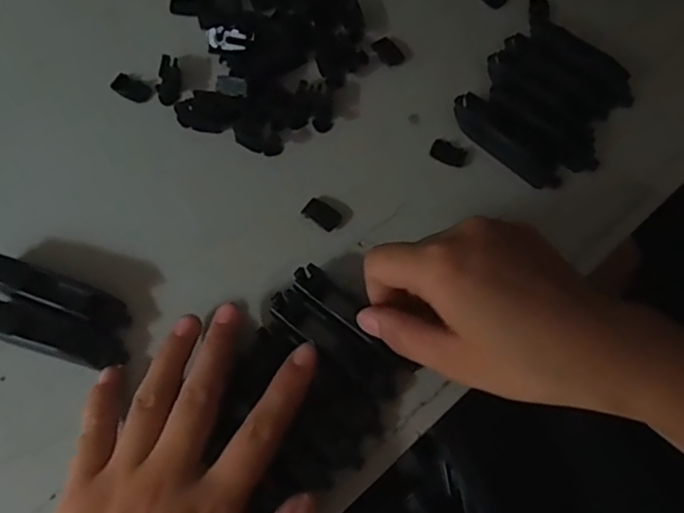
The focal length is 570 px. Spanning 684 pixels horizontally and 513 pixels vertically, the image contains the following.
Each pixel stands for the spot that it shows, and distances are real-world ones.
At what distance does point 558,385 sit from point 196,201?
0.677 feet

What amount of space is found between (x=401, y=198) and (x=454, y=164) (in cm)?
3.9

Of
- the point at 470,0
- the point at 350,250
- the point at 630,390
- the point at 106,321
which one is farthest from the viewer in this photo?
the point at 470,0

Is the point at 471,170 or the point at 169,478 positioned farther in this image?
the point at 471,170

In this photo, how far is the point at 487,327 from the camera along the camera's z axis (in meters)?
0.229

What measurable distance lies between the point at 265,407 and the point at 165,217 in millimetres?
126

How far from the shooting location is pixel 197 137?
0.325 metres

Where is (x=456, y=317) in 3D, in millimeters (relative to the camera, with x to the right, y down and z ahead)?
(47, 25, 234)

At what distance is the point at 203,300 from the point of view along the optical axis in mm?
297

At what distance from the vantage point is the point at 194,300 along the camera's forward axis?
0.972 feet

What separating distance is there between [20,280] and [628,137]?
1.144 feet

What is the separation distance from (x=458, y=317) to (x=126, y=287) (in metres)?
0.169

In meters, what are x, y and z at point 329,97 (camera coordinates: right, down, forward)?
(-0.008, -0.095, 0.342)

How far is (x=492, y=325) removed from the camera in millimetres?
228

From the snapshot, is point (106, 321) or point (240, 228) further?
point (240, 228)

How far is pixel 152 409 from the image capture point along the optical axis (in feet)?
0.811

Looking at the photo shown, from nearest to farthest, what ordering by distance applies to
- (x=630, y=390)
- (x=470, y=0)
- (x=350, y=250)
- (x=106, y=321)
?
(x=630, y=390), (x=106, y=321), (x=350, y=250), (x=470, y=0)

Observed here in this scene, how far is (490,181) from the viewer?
13.24 inches

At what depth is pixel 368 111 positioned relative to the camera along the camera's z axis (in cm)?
34.6

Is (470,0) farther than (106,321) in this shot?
Yes

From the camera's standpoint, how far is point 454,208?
0.330 metres

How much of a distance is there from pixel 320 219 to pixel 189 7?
165 mm

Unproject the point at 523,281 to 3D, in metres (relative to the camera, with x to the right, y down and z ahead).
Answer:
(0.074, 0.010, 0.234)
